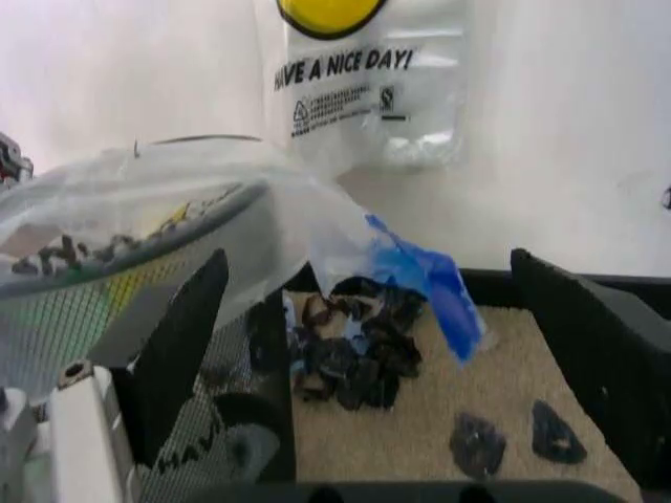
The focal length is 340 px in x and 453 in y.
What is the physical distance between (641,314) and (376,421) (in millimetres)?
396

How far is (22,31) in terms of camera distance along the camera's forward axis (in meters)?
0.568

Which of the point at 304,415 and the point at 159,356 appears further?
the point at 304,415

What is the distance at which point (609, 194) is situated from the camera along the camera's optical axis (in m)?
0.430

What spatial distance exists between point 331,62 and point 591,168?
1.113ft

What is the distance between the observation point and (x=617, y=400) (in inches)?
3.27

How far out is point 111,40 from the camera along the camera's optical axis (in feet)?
1.729

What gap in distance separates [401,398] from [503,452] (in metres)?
0.130

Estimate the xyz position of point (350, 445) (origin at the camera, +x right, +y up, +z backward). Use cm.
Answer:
(2.3, -18.2, -43.1)

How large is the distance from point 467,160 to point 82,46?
0.619m

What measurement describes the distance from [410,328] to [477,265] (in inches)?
4.99

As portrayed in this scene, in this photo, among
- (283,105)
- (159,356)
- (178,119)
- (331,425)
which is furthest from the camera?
(178,119)

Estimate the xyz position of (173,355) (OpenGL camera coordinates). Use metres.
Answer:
(-0.039, -0.019, -0.083)

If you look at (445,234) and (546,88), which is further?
(445,234)

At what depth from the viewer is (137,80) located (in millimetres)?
544

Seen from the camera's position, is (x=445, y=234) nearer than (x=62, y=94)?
Yes

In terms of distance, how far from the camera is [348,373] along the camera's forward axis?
1.590 ft

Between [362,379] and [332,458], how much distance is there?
89 millimetres

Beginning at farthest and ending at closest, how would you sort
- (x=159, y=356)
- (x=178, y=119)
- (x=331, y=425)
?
(x=178, y=119) > (x=331, y=425) > (x=159, y=356)

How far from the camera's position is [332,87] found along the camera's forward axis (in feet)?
1.281

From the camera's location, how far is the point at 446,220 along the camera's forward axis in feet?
1.658

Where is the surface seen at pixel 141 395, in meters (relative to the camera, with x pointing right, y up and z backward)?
(-0.040, -0.022, -0.070)

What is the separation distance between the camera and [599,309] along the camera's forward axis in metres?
0.087
